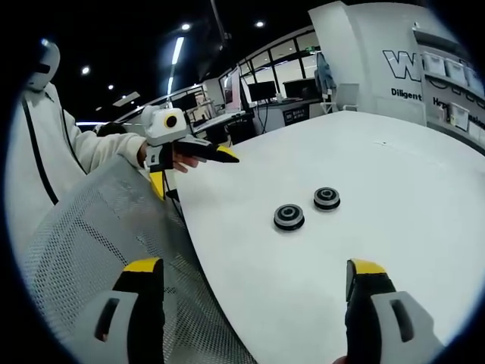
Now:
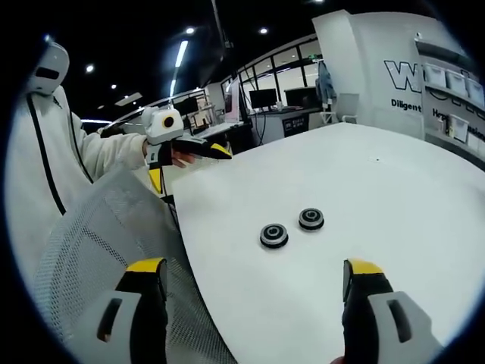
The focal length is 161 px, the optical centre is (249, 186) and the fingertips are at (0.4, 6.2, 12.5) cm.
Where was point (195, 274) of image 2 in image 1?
[203, 267]
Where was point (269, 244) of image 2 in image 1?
[284, 226]
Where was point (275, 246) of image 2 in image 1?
[290, 228]
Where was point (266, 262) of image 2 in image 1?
[281, 245]
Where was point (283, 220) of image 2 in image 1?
[298, 200]
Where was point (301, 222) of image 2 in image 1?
[316, 201]
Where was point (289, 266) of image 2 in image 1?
[308, 249]
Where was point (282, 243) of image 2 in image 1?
[297, 224]
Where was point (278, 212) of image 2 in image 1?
[291, 194]
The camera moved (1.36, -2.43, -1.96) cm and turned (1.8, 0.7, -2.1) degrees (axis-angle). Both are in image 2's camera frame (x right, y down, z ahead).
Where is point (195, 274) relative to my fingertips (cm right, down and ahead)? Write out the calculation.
In image 1: (203, 267)
Lens distortion: too large to triangulate
Depth ≈ 21.7 cm
Right of the camera ≈ -8.5 cm
Down from the camera ≈ 13.9 cm
From the fingertips = (right, down, depth) - fingertips = (-8.5, 13.9, 21.7) - (0.4, 6.2, 12.5) = (-8.9, 7.7, 9.2) cm
Between the fingers? no
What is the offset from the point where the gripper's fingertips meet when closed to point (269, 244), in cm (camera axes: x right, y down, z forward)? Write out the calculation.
In image 1: (284, 226)
Lens distortion: small
Without the rotation = (284, 226) rotated by (-1.8, -0.7, 2.1) degrees = (281, 233)
Shift in x = 281 - 269 = 12 px
Pixels from centre = 281 - 249 = 32 px
Depth = (focal length × move right - pixels from centre × move ahead) / shift = (161 × 1.36 - 32 × (-1.96)) / 12 = (218.96 - (-62.72)) / 12 = 281.68 / 12 = 23.5 cm
Right of the camera ≈ 3.0 cm
Down from the camera ≈ 8.9 cm
From the fingertips = (right, down, depth) - fingertips = (3.0, 8.9, 23.5) - (0.4, 6.2, 12.5) = (2.6, 2.7, 11.0) cm
Between the fingers? no
